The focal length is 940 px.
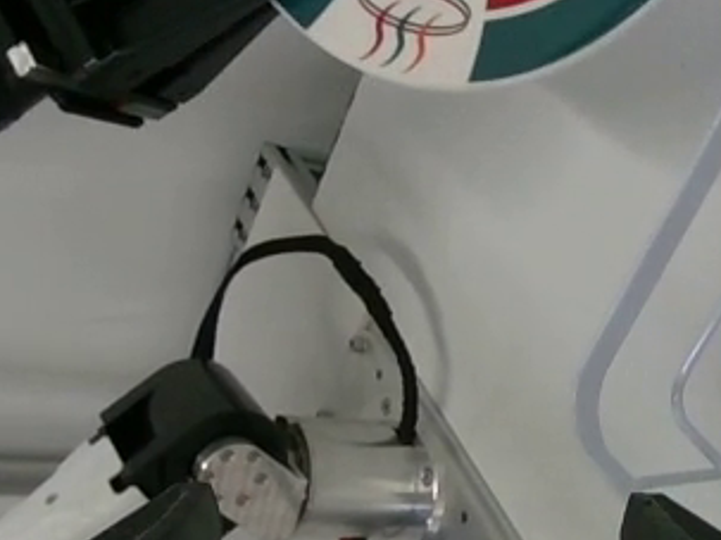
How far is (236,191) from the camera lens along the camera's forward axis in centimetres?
81.1

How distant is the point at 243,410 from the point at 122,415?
0.202ft

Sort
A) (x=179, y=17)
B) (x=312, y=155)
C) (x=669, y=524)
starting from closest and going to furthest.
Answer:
(x=669, y=524)
(x=179, y=17)
(x=312, y=155)

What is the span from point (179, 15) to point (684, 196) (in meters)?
0.214

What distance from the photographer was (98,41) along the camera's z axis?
0.312 meters

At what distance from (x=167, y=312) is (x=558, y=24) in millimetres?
650

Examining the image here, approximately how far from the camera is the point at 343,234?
644 millimetres

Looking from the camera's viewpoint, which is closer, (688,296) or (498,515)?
(688,296)

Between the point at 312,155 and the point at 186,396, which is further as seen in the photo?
the point at 312,155

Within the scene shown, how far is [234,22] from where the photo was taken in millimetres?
325

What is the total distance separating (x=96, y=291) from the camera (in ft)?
2.687

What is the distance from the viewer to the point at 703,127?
0.385 meters

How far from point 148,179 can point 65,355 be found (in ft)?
0.607

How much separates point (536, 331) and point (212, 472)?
6.65 inches

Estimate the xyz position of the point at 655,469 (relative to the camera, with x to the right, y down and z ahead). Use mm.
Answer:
(124, 84, 378)

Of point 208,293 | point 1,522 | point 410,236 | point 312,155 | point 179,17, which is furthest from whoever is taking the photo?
point 208,293

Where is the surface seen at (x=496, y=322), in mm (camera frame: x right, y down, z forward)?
(71, 28, 487)

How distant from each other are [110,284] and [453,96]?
0.394m

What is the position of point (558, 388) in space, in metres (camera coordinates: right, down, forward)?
(0.094, 0.057, 0.438)

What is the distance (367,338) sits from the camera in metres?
0.575

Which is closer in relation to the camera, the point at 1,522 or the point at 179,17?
the point at 179,17

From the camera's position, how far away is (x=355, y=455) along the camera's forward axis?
0.485 metres

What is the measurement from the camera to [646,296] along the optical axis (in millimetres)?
395
